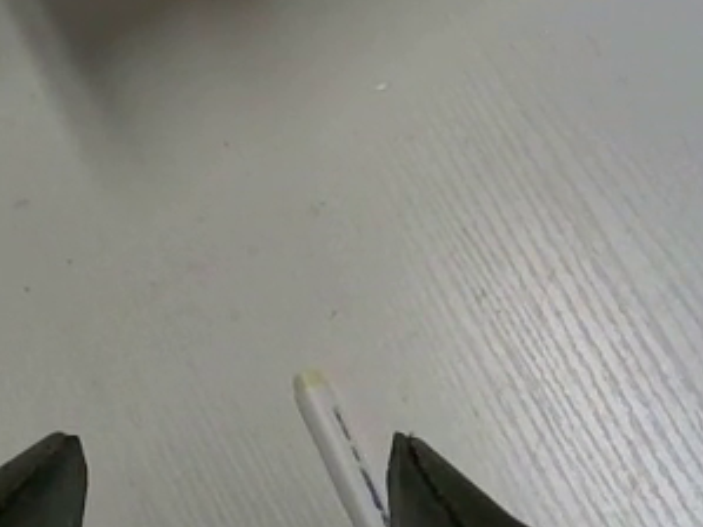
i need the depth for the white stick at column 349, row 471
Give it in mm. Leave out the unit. 317
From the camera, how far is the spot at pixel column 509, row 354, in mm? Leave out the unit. 324
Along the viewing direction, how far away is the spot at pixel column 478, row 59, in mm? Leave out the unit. 360
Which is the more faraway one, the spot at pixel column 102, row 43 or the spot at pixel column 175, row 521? spot at pixel column 102, row 43
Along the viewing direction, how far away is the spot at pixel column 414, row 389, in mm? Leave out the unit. 325
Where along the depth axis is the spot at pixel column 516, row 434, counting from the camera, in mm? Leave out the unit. 315
